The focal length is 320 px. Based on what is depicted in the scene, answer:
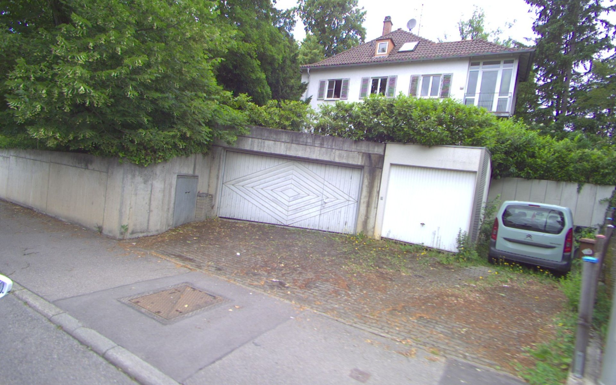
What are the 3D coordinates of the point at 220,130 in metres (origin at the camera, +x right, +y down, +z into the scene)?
(-2.71, -2.09, 9.71)

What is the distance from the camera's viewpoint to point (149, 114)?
7.08 meters

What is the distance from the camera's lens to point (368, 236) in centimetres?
984

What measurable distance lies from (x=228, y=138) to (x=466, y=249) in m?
7.49

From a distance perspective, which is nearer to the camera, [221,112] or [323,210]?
[221,112]

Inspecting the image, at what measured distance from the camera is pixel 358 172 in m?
10.1

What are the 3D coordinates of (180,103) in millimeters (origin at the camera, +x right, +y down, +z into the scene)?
(-3061, -2220, 7496)

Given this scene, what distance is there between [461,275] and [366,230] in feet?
10.9

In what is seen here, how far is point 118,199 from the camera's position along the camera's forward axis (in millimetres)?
6249

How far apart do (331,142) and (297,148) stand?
42.2 inches

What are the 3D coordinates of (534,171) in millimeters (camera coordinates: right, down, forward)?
(8960, -1145, 12590)

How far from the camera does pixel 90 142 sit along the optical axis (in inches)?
219

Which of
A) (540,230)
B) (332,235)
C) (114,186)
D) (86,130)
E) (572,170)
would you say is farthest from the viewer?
(572,170)

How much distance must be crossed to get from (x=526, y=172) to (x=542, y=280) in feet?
22.8

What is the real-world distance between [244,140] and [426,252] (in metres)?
6.36

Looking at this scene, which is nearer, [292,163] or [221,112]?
[221,112]

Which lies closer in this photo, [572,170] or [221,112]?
[221,112]

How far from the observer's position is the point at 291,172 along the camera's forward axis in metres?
10.1

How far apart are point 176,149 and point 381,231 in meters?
6.23

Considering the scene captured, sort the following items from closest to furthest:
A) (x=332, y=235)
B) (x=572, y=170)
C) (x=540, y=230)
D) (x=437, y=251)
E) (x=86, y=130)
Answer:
(x=86, y=130) → (x=540, y=230) → (x=437, y=251) → (x=332, y=235) → (x=572, y=170)

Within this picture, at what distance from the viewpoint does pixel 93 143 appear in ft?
18.1

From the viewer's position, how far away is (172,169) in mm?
7162

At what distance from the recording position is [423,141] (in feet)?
29.2
